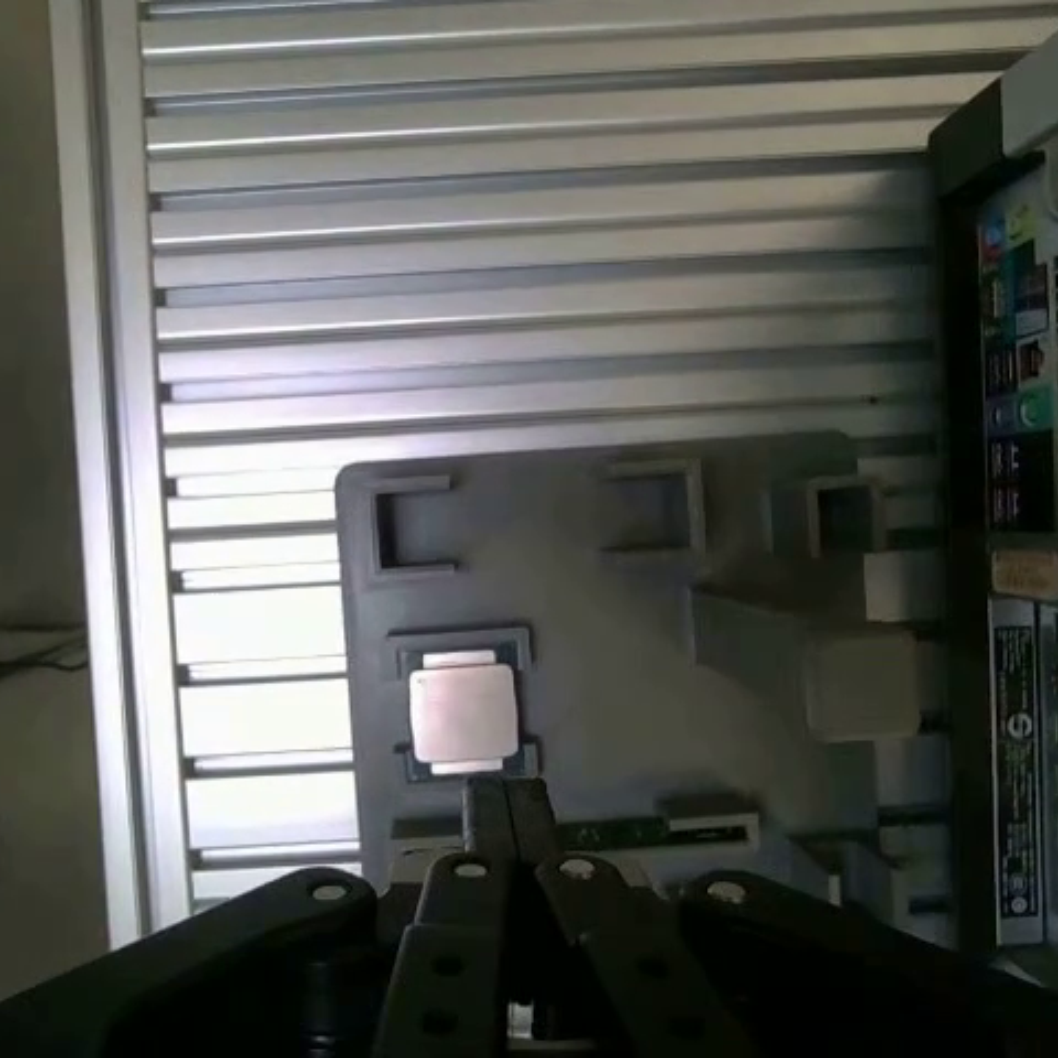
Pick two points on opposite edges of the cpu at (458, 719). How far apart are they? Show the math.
Physical size ≈ 4.2 cm
Edges: (411, 723), (519, 716)
Size in the image = √((519 - 411)² + (723 - 716)²) = 108 px
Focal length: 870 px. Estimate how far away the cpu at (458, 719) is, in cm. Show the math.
Depth = focal length × physical size / size in the image = 870 × 4.2 / 108 = 33.8 cm
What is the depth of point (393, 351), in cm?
36.0
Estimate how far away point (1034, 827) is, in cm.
34.2
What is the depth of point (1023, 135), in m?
0.29
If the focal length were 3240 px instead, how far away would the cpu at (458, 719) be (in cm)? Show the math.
Depth = focal length × physical size / size in the image = 3240 × 4.2 / 108 = 126.0 cm
